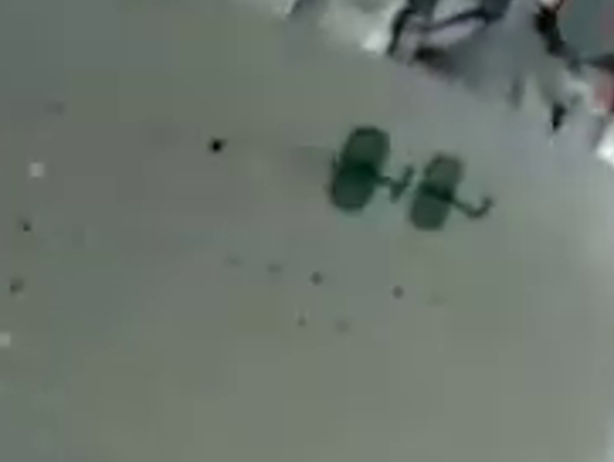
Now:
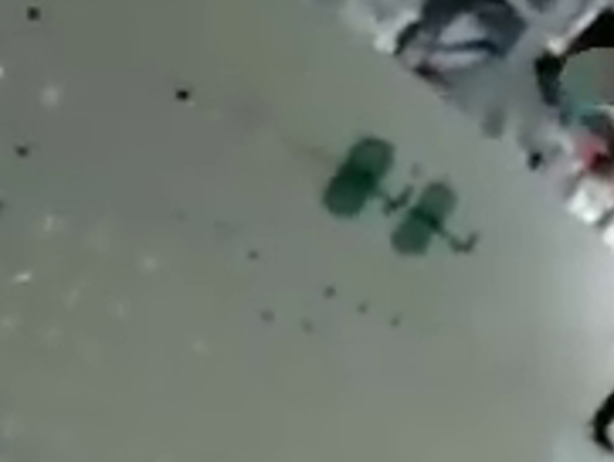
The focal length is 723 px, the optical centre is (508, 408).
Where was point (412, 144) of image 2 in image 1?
[407, 128]
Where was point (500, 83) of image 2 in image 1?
[504, 46]
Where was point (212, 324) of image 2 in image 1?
[253, 345]
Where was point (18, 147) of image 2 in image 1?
[20, 226]
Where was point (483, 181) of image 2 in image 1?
[490, 146]
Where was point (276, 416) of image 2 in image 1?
[339, 419]
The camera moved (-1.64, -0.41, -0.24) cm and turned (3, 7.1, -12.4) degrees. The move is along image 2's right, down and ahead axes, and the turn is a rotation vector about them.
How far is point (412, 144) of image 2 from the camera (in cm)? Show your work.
In image 1: (407, 128)
Lens distortion: too large to triangulate
Estimated depth ≈ 34.6 cm
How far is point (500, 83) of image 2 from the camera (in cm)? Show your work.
In image 1: (504, 46)
Lens distortion: too large to triangulate
Estimated depth ≈ 158.3 cm
